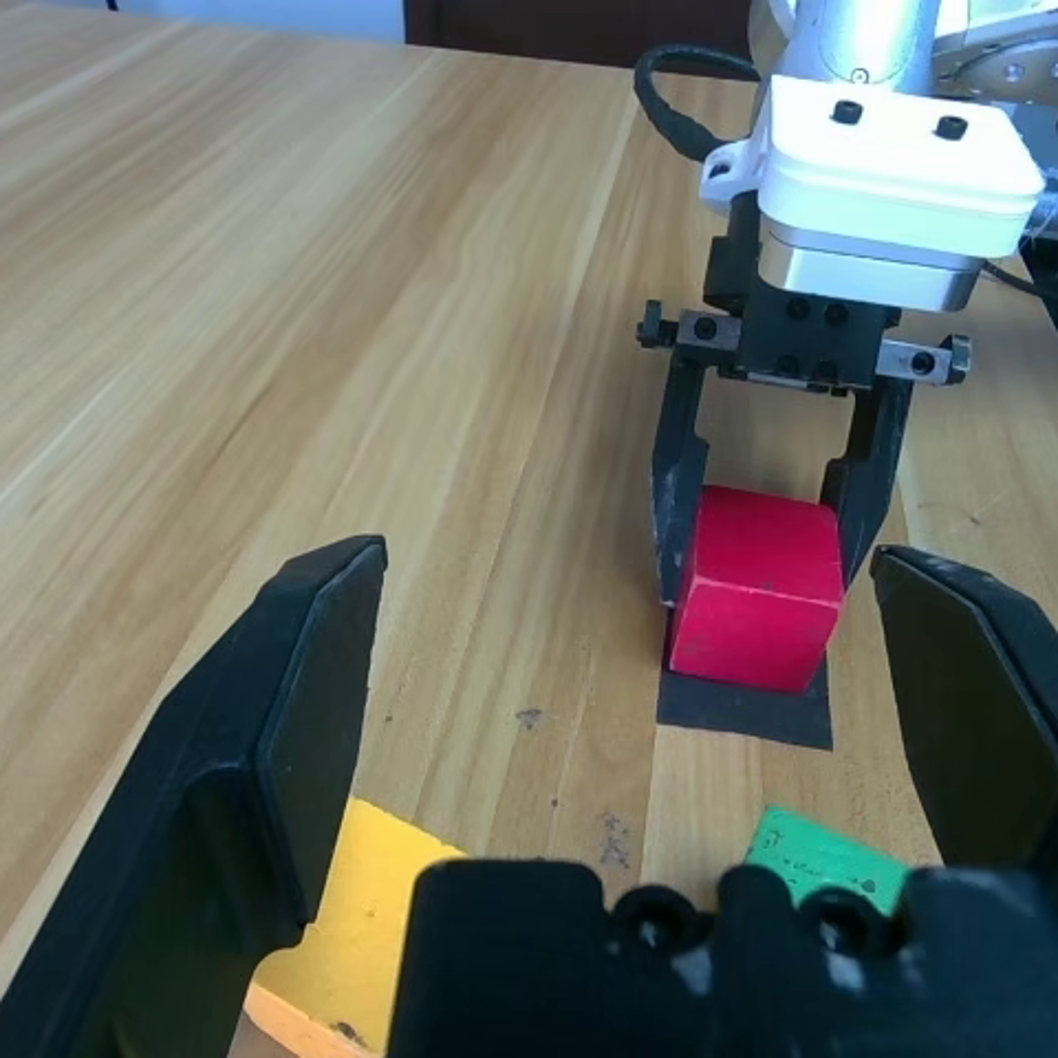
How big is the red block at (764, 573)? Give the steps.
Physical size: about 5.6 cm
Edges: (743, 683), (779, 500)
Apparent size = sqrt((779 - 743)^2 + (683 - 500)^2) = 187 px
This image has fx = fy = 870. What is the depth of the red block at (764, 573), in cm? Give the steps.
Depth = focal length * physical size / apparent size = 870 * 5.6 / 187 = 26.1 cm
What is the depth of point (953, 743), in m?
0.099
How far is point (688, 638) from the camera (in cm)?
25.4
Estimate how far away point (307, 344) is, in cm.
38.3
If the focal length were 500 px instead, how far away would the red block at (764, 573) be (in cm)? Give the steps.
Depth = focal length * physical size / apparent size = 500 * 5.6 / 187 = 15.0 cm
